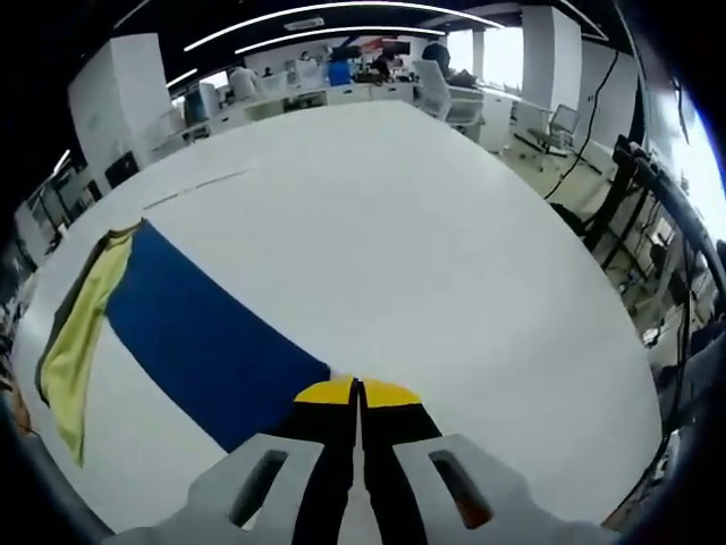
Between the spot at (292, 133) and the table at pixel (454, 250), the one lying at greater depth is the spot at (292, 133).
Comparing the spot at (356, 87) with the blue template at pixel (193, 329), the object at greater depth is the spot at (356, 87).
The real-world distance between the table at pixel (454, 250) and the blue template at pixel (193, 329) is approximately 9 inches.
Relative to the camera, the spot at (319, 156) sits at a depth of 15 inches.
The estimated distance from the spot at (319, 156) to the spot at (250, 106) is 82 inches.
